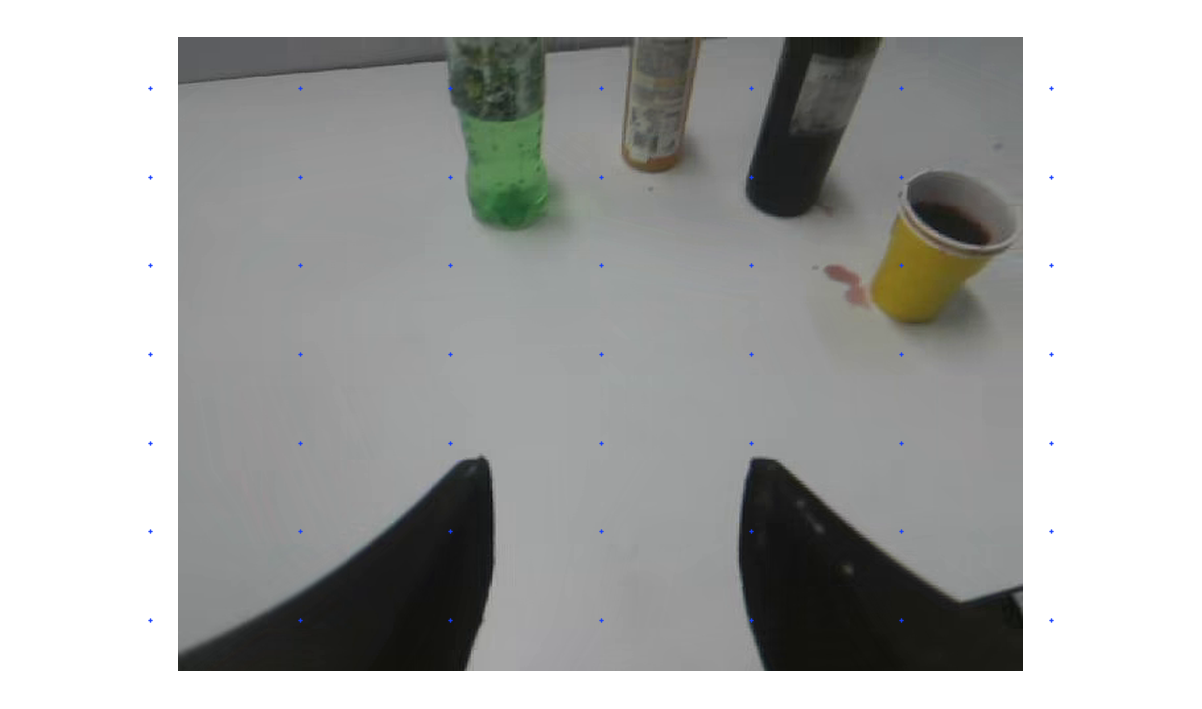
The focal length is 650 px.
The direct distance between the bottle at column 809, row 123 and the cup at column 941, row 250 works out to 12 centimetres.
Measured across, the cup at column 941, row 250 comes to 6 centimetres.
